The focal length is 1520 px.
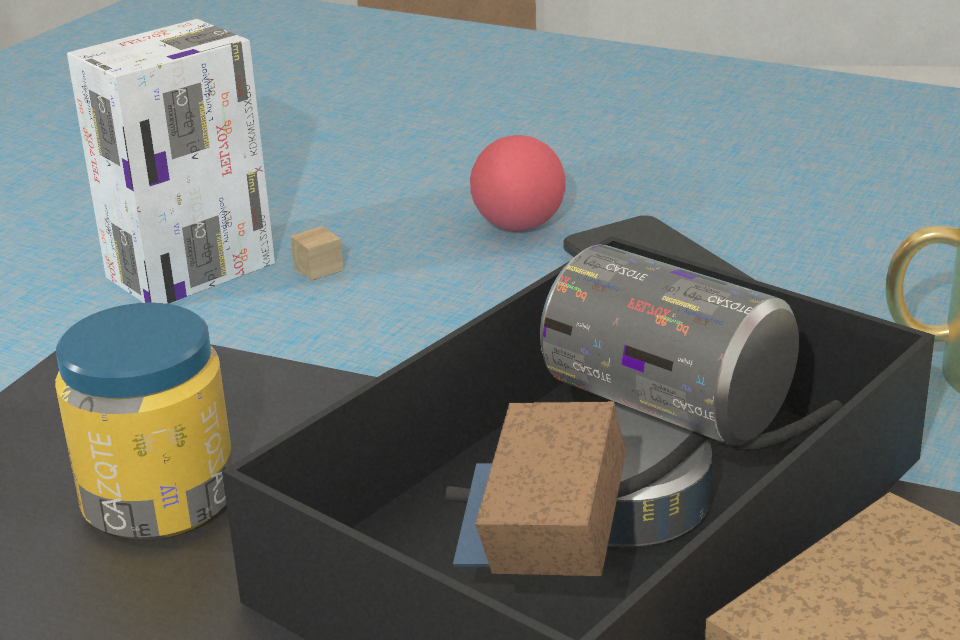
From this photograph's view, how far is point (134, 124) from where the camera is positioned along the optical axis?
929 mm

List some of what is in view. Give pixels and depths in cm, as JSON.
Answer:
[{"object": "box", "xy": [174, 159], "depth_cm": 95.6}, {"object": "block", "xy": [317, 253], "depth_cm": 100.6}]

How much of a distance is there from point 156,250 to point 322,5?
25.72 inches

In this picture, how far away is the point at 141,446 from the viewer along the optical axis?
2.405 ft

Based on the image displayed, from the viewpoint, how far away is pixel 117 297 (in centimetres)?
100.2

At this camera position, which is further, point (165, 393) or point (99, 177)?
point (99, 177)

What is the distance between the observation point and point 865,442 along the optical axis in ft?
2.412

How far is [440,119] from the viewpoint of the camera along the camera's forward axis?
4.148 ft

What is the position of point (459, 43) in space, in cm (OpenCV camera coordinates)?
(-1.9, -26.1, 143.6)

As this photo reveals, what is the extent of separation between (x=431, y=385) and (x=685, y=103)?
57.4 centimetres

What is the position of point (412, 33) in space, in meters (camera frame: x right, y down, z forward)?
(-0.065, -0.276, 1.468)

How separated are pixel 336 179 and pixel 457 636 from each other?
603mm

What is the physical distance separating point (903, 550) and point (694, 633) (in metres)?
0.095

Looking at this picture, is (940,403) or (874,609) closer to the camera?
(874,609)

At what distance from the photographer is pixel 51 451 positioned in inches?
33.13

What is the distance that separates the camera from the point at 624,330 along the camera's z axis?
2.399ft

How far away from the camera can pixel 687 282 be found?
2.408ft

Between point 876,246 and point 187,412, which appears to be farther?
point 876,246
